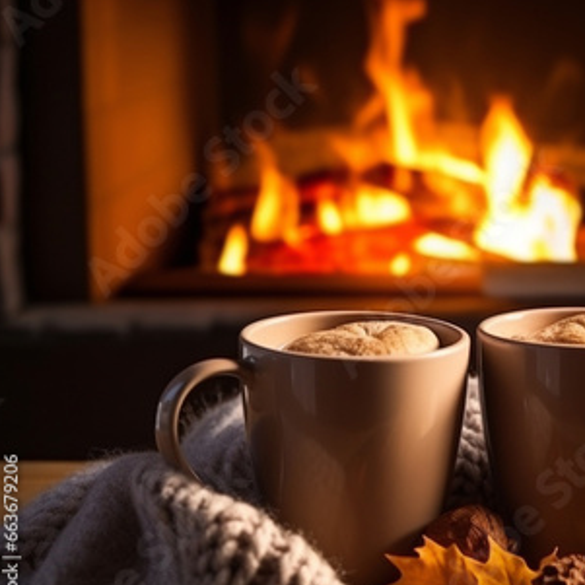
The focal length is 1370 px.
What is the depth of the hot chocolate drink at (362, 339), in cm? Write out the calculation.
Edges: (290, 343), (439, 343)
Physical span: about 7.4 cm
Span in pixels = 439 - 290 = 149 px
Depth = focal length * physical span / span in pixels = 1370 * 7.4 / 149 = 68.0 cm
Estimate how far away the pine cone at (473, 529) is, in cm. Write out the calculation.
Edges: (437, 518), (512, 549)
Physical span: about 3.9 cm
Span in pixels = sqrt((512 - 437)^2 + (549 - 518)^2) = 81 px
Depth = focal length * physical span / span in pixels = 1370 * 3.9 / 81 = 66.0 cm
